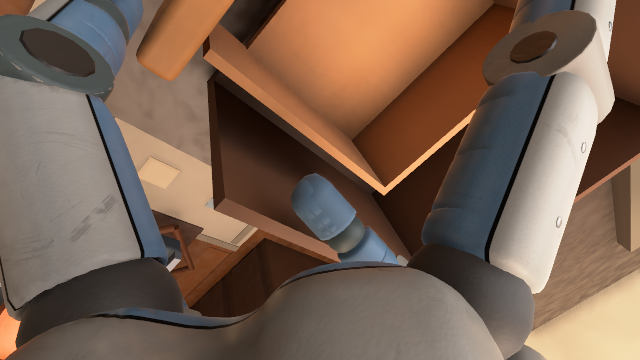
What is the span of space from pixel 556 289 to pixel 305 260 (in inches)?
51.80

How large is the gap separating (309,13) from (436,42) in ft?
0.333

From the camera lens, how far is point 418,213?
307 mm

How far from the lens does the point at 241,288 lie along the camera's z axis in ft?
5.394

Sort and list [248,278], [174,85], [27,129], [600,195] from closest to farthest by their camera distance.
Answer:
[27,129], [174,85], [600,195], [248,278]

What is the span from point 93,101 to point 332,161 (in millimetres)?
255

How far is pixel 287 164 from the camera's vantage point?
0.699 feet

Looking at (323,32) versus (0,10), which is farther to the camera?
(0,10)

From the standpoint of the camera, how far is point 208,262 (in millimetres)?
1755

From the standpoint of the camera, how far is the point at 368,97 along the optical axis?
23.6 cm

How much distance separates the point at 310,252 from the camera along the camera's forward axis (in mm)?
1996

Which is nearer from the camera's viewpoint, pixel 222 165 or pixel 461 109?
pixel 222 165

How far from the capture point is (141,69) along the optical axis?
21.7 cm

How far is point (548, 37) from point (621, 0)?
0.597 ft

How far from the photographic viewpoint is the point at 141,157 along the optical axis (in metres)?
1.210

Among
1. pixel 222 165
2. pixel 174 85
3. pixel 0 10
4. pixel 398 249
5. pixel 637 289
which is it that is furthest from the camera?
pixel 637 289

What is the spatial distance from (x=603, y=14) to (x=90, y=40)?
11.7 centimetres

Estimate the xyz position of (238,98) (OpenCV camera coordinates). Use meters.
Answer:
(-0.065, -0.065, 0.237)

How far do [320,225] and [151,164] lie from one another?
1.309m

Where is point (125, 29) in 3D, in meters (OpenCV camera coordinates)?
(-0.060, -0.047, 0.092)

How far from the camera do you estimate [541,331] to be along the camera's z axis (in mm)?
1178

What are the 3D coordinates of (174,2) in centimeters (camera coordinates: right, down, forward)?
(-5.1, -6.3, 10.5)

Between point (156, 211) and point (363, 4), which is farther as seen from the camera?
point (156, 211)
